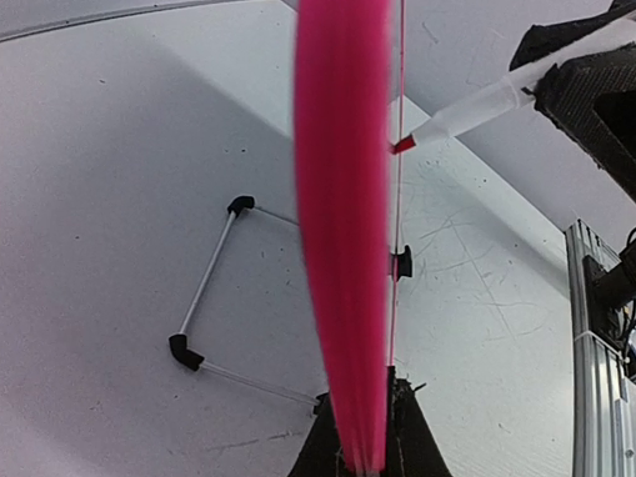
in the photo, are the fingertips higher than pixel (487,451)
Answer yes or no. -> Yes.
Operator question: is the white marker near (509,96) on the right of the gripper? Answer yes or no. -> Yes.
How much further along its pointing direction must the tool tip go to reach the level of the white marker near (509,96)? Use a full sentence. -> Only counting the approach direction, the white marker near (509,96) is forward of the fingertip plane by 2.0 in.
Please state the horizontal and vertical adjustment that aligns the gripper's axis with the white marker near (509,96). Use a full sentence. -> To center the white marker near (509,96) on the tool axis, the gripper moves 1.5 in right and 2.3 in up.
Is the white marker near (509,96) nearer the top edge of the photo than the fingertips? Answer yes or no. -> Yes.
